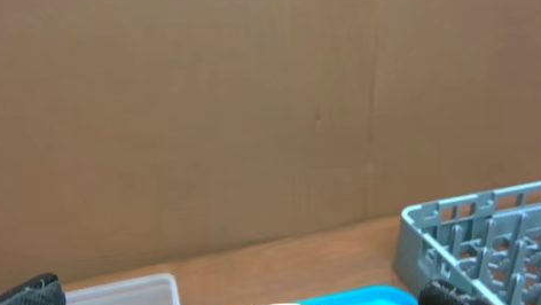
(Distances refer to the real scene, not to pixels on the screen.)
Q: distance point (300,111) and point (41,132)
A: Roughly 40.7 cm
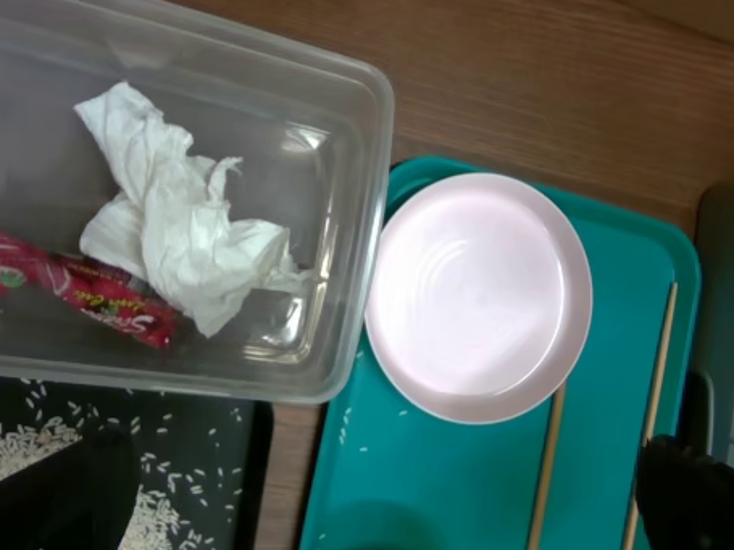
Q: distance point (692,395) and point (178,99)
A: Roughly 47.5 cm
